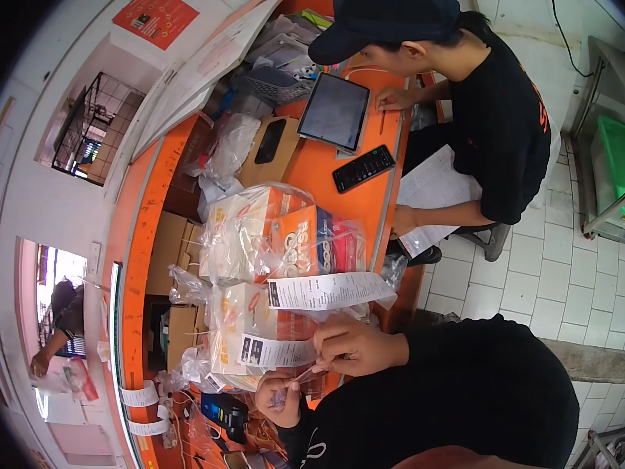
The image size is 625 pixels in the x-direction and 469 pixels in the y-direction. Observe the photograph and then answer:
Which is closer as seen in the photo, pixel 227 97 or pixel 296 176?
pixel 296 176

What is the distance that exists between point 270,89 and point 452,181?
27.47 inches

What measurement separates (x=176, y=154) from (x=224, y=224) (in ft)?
0.743

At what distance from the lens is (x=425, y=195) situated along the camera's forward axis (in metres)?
0.608

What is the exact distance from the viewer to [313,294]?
14.59 inches

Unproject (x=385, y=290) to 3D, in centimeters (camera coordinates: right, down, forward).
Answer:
(14.2, 10.9, 44.6)

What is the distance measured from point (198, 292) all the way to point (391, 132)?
687 mm

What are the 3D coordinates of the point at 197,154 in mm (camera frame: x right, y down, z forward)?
(-500, -346, 906)

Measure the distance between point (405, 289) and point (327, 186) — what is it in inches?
26.61

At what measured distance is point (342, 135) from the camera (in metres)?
0.595

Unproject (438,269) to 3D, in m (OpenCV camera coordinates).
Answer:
(0.646, 0.178, 1.110)

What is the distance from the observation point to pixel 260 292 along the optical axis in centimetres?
45.8

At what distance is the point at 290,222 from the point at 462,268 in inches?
39.84

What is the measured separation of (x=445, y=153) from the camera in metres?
0.567

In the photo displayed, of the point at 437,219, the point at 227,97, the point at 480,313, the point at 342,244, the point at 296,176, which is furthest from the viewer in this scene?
the point at 480,313

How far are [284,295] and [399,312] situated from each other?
0.835 m

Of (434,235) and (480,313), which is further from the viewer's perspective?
(480,313)

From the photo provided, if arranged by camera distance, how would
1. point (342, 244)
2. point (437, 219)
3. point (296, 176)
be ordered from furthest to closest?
point (296, 176), point (437, 219), point (342, 244)

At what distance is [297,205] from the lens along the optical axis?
22.12 inches

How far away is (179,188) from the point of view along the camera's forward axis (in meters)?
0.864

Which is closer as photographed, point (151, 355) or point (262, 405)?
point (262, 405)

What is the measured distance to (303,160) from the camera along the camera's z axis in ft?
2.402

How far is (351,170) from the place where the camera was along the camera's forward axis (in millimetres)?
601
